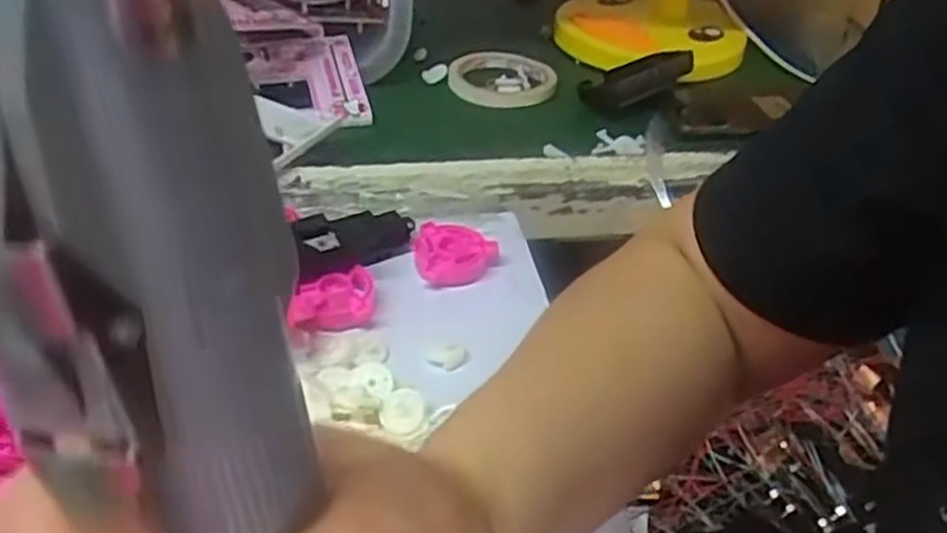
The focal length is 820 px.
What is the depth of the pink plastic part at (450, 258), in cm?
54.3
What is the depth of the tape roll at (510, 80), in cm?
76.8
